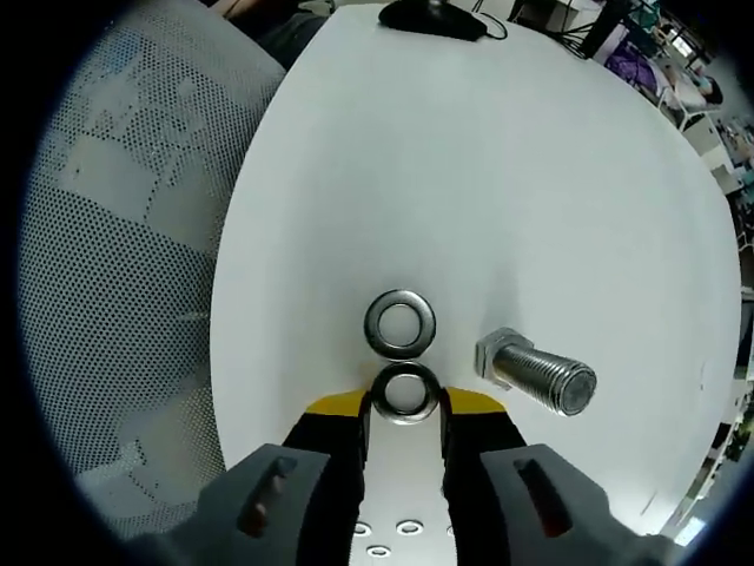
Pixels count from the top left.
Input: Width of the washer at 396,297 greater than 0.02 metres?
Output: Yes
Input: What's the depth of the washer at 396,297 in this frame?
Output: Approximately 0.13 metres
